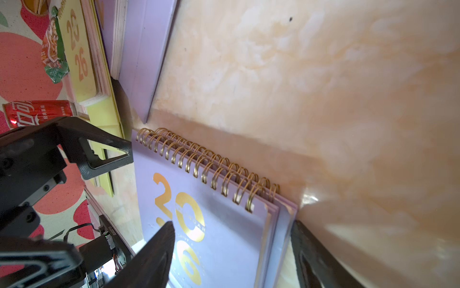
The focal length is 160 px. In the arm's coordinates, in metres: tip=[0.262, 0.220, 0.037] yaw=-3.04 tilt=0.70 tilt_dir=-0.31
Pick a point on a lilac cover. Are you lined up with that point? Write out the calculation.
Lilac cover: pixel (229, 250)
Spot straight below the gripper: (232, 231)
Error right in the image ~ -0.002 m
Error up in the image ~ -0.014 m
Image right, in the arm's axes = (cos(yaw), sin(yaw)) = (cos(-3.04), sin(-3.04)) = (-0.995, -0.101)
Image up, in the arm's axes = (-sin(yaw), cos(yaw)) = (0.101, -0.995)
Move = error right * image right + error up * image up = -0.002 * (-0.995, -0.101) + (-0.014) * (0.101, -0.995) = (0.001, 0.014) m
Goal = tip + move = (0.262, 0.220) + (0.001, 0.014) = (0.263, 0.234) m
Length of the move = sqrt(0.001**2 + 0.014**2) = 0.014 m
Lined up (within 0.02 m)? 0.014 < 0.02, so yes
